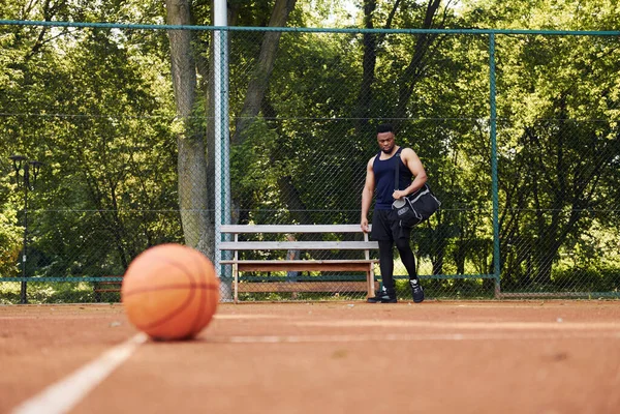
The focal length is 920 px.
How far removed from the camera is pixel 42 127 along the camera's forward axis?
544 inches

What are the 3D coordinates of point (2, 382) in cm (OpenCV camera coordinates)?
(-123, 70, 368)

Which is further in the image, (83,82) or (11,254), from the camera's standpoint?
(11,254)

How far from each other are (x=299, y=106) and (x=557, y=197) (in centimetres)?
552

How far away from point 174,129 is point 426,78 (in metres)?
4.05

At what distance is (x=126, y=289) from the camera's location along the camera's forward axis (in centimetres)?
528

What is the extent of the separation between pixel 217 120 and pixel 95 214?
13.0 feet

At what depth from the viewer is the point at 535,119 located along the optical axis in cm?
1564

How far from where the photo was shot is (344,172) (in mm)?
12852

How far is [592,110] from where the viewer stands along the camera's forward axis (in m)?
16.5

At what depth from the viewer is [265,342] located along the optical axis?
5.53 metres

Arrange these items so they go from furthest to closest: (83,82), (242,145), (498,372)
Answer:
(83,82) > (242,145) > (498,372)

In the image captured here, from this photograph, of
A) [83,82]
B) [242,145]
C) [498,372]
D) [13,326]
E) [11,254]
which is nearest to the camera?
[498,372]

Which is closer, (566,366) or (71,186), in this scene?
(566,366)

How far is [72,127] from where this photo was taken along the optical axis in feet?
46.9

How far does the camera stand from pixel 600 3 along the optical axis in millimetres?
23047

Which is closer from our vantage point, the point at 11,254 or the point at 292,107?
the point at 292,107

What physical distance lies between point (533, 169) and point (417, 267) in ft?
10.2

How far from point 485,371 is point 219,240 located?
310 inches

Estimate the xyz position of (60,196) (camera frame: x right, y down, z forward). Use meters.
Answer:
(-4.54, -0.20, 16.77)

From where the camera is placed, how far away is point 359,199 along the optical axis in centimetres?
1265

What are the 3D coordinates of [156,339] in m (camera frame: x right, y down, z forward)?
(-0.90, 0.78, 5.42)

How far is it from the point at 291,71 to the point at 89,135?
3293 millimetres
